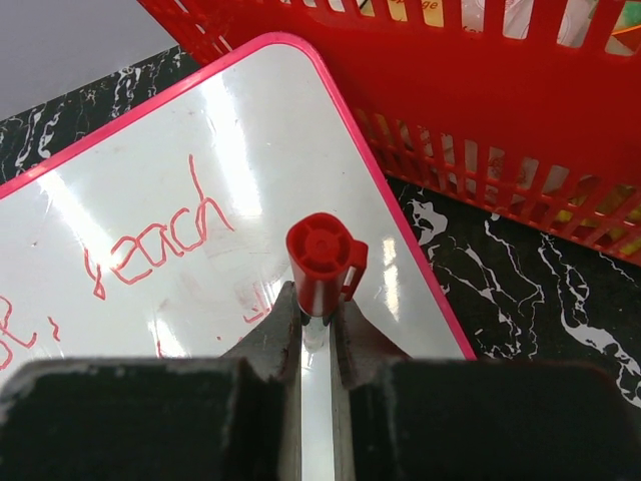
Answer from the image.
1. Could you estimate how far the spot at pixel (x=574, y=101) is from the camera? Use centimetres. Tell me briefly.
15.7 cm or so.
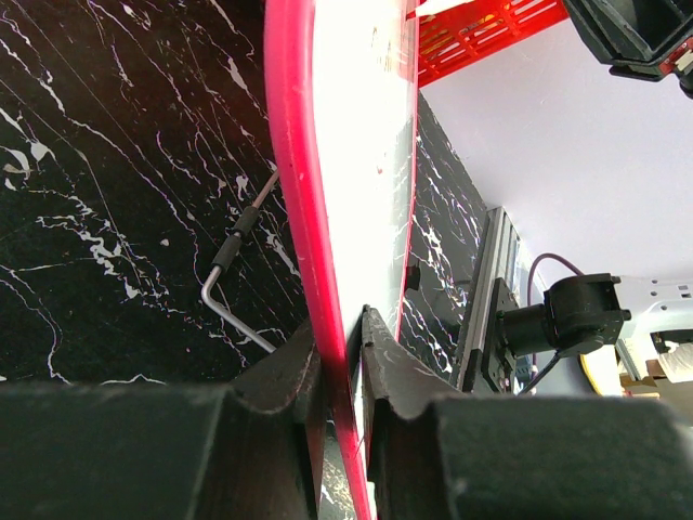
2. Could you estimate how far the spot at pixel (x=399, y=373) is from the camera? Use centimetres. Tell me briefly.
9.0 cm or so.
